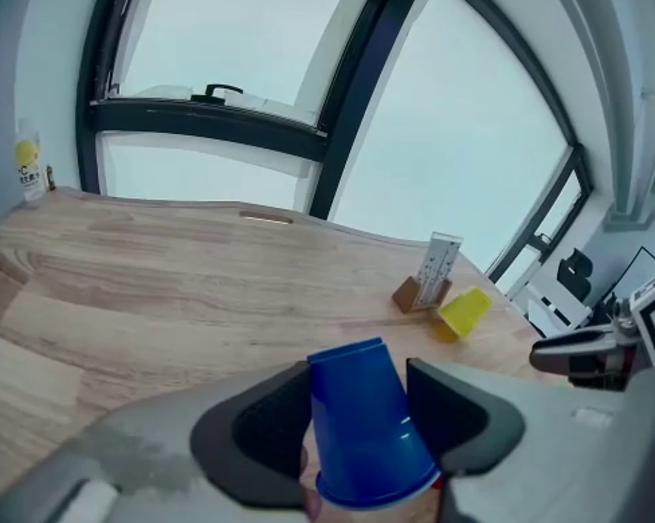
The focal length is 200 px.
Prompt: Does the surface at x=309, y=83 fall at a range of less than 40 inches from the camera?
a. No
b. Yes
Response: b.

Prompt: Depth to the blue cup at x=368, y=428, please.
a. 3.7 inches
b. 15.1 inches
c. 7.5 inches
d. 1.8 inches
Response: a.

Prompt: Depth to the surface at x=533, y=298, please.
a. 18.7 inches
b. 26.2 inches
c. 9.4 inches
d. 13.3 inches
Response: b.

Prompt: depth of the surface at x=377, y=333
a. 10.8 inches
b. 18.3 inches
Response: a.

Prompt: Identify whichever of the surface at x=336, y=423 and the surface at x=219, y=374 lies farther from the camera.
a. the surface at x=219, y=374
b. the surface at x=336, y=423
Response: a.

